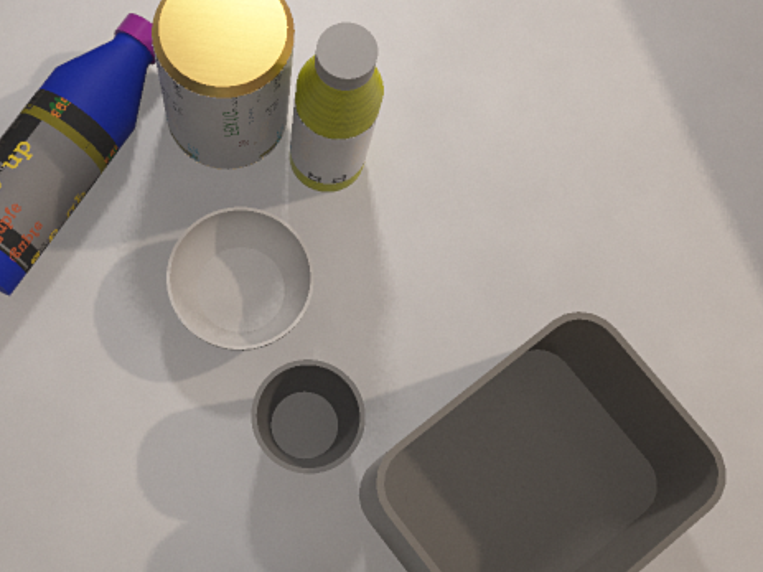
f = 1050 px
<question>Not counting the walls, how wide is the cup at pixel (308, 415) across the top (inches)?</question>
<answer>about 2.2 inches</answer>
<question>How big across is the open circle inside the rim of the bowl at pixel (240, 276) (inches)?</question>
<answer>about 3.1 inches</answer>
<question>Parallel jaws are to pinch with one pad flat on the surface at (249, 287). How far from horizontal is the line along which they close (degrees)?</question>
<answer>about 90 degrees</answer>
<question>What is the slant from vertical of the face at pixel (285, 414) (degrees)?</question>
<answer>about 89 degrees</answer>
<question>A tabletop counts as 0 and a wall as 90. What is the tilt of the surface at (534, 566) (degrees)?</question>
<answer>about 0 degrees</answer>
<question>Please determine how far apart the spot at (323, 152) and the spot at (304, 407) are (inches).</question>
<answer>about 5.7 inches</answer>
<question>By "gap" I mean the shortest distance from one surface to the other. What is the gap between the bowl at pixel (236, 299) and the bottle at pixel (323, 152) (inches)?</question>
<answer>about 1.4 inches</answer>
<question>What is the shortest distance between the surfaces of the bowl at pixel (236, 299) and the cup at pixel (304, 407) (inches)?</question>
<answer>about 0.7 inches</answer>
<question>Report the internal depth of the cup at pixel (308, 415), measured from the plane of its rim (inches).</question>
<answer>about 1.5 inches</answer>
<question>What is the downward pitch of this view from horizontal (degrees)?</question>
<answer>about 74 degrees</answer>
